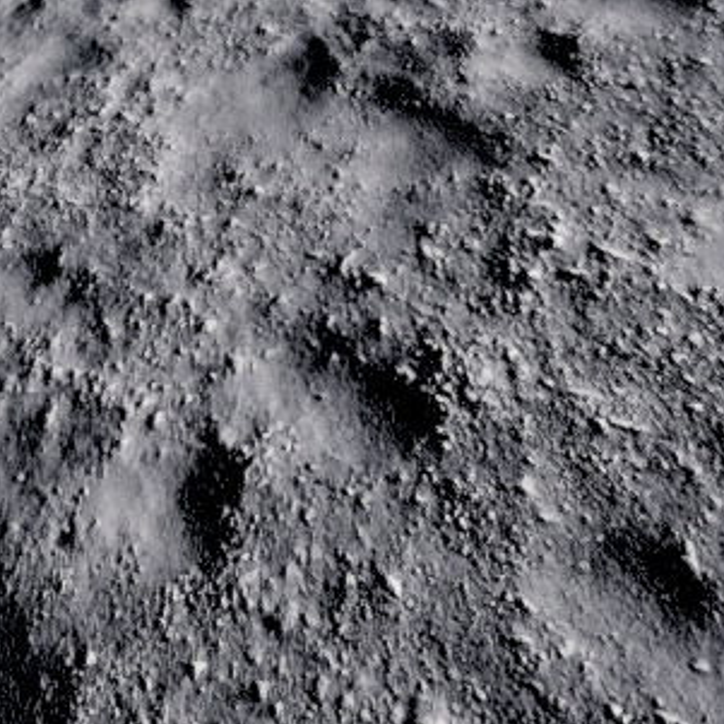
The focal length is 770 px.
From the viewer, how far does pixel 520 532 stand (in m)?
3.53

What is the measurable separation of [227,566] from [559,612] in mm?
1440

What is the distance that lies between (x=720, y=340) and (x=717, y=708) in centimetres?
163

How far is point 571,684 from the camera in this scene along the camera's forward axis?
318 cm

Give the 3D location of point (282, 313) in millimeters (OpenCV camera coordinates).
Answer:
(-476, -303, 4532)

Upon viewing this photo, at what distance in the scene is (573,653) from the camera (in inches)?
128

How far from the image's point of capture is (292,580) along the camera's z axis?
3609mm

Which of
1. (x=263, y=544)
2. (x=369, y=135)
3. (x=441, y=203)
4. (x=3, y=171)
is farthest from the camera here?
(x=3, y=171)

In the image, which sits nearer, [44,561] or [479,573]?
[479,573]

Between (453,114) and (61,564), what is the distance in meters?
3.83

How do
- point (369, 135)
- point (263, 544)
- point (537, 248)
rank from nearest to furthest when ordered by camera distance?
point (263, 544) < point (537, 248) < point (369, 135)

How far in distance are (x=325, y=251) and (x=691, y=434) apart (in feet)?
7.40

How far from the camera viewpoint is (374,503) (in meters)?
3.74

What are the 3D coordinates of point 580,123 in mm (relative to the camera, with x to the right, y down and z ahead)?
(1456, -1610, 5093)

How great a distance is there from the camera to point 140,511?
3.95 metres

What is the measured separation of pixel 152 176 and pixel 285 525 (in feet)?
10.1

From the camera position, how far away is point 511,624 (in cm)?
334

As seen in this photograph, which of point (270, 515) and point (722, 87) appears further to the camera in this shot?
point (722, 87)

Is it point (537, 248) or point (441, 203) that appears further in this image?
point (441, 203)

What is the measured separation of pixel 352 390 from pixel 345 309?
22.5 inches

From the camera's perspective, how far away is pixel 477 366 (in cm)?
406

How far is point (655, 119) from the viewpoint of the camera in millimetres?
4984

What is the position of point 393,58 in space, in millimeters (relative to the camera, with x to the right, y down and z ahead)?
(259, -2498, 6043)
